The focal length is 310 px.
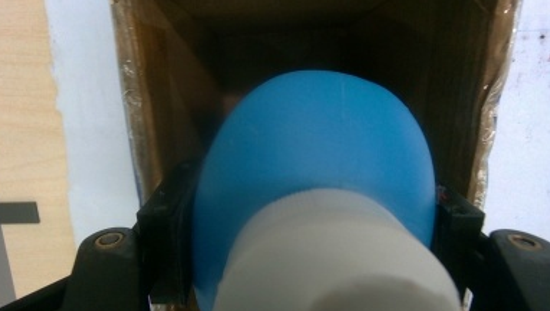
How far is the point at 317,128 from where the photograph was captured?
0.240ft

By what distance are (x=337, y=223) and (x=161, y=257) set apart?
1.62 inches

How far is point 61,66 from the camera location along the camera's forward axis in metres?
0.243

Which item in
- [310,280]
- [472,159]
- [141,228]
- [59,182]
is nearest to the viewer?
[310,280]

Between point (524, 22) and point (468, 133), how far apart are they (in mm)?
217

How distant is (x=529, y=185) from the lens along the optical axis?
268 millimetres

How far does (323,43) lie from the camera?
0.783 ft

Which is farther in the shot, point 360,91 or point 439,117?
point 439,117

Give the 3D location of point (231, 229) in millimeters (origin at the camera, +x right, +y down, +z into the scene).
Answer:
(-10, 17, 73)

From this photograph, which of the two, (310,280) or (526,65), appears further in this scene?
(526,65)

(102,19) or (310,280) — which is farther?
(102,19)

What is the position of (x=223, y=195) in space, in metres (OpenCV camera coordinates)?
(-0.012, 0.009, 0.074)

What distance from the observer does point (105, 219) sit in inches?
10.81

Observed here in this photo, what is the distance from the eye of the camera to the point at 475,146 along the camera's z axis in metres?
0.089

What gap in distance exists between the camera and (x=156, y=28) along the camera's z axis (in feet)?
0.307

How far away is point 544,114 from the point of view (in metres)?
0.255

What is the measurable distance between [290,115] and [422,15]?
78mm

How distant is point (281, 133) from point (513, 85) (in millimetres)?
259

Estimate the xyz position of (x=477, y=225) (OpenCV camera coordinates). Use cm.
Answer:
(4.6, 1.6, 7.3)

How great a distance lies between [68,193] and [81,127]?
67 millimetres

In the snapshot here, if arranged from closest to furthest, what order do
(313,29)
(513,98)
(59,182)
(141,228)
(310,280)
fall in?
(310,280) → (141,228) → (313,29) → (513,98) → (59,182)

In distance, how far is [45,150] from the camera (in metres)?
0.270

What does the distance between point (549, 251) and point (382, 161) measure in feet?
0.123
